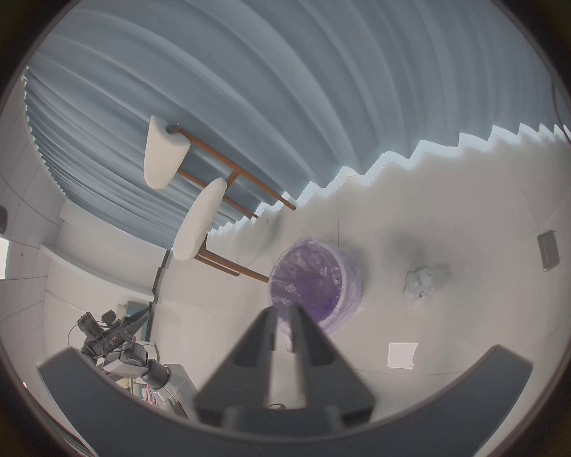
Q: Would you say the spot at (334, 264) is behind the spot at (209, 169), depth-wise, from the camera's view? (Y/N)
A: N.
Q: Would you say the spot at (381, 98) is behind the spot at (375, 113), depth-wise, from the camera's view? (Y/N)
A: N.
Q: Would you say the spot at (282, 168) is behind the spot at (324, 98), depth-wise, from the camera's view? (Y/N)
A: Y.
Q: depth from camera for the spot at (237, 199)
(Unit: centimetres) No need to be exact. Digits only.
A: 98
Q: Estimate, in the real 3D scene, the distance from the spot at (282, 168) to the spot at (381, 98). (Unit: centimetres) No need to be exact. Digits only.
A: 51
